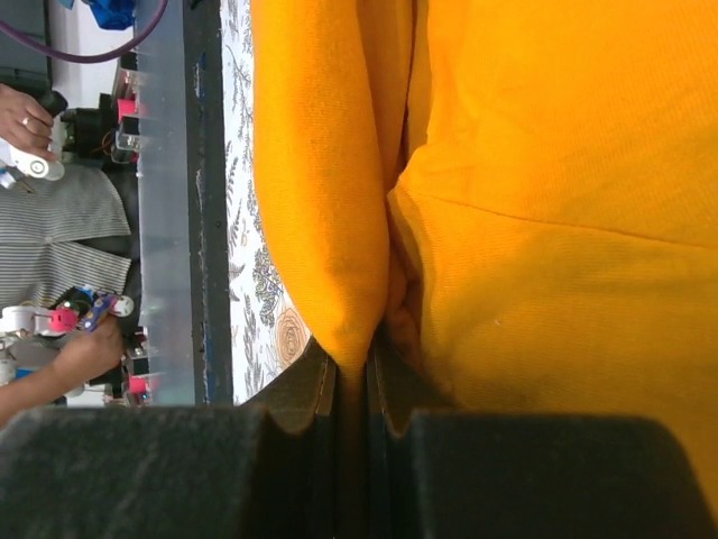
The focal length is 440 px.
Pixel (654, 29) is at a depth of 7.3 centimeters.
The Euclidean distance from pixel (406, 74) to pixel (537, 490) measures 12.0 centimeters.
A string stretched from pixel (654, 29) to pixel (611, 337) would measure 5.3 centimeters.
distance from pixel (306, 147) to pixel (452, 262) is roughly 4.5 centimeters
Pixel (611, 337) appears at a camera distance of 8.0 centimeters.
From the lens, pixel (306, 147) is about 10.7 centimeters away.
From the lens, pixel (574, 405) is about 8.4 centimeters away.
